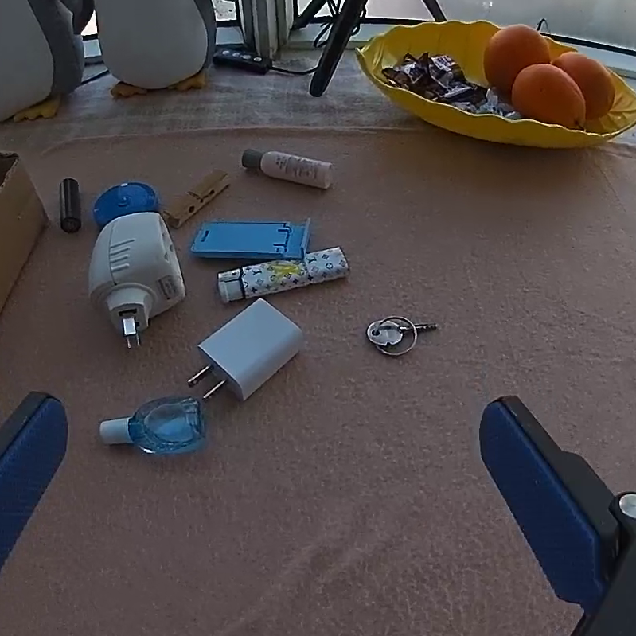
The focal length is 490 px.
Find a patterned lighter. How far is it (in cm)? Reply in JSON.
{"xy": [286, 274], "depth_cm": 30.6}
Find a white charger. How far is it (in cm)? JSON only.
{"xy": [254, 348], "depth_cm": 25.8}
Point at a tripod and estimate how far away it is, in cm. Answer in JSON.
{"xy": [350, 16], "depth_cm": 43.0}
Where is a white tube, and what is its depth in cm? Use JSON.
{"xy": [290, 169], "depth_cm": 36.8}
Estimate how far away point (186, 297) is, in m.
0.311
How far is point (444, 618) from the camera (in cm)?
17.1
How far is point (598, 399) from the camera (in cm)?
23.7
